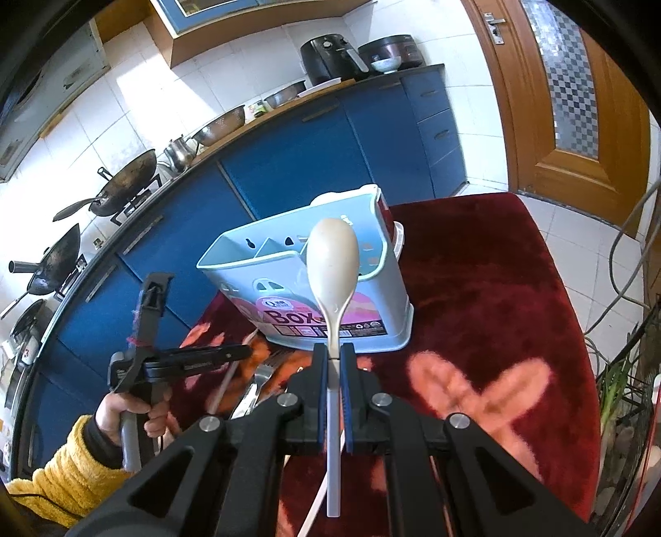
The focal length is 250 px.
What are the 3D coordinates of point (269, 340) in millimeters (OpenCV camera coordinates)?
(-80, 70, 322)

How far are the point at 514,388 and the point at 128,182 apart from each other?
38.60 inches

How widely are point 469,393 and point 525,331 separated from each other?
0.278 feet

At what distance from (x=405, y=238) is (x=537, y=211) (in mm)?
1204

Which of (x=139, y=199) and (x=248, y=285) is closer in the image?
(x=248, y=285)

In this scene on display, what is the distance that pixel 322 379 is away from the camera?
96 millimetres

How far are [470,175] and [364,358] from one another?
5.151ft

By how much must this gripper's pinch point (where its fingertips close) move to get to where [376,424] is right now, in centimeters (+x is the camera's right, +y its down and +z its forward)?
(1.4, 0.8, -5.6)

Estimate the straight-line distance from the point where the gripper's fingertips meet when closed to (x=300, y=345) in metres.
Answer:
0.17

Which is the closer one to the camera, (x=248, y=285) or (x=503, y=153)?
(x=248, y=285)

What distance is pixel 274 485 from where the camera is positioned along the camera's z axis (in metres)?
0.05

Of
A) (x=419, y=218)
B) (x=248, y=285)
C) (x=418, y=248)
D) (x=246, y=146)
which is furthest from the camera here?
(x=246, y=146)

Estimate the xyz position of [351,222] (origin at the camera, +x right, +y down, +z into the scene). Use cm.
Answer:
(1.8, -5.6, 21.5)

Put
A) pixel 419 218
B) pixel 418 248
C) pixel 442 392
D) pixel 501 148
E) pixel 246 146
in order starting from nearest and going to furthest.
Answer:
pixel 442 392 < pixel 418 248 < pixel 419 218 < pixel 246 146 < pixel 501 148

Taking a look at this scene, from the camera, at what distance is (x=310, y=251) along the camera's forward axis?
0.14 m

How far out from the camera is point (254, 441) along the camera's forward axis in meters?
0.06

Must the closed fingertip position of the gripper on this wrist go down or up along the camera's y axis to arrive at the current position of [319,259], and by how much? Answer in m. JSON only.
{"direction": "up", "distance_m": 0.051}

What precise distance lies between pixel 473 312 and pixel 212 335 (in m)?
0.38

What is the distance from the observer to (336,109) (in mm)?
719

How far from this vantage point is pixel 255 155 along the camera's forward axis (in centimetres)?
64.3

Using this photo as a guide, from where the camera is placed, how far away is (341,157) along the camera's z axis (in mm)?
814

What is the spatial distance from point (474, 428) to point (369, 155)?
993mm

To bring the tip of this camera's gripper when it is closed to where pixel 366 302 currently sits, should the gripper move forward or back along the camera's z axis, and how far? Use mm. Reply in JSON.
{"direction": "forward", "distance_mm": 71}

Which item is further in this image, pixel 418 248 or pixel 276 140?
pixel 276 140

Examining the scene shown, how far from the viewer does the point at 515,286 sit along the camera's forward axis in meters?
0.23

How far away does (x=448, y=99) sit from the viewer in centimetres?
100.2

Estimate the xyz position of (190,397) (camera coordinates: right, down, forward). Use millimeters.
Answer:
(-199, 157, 295)
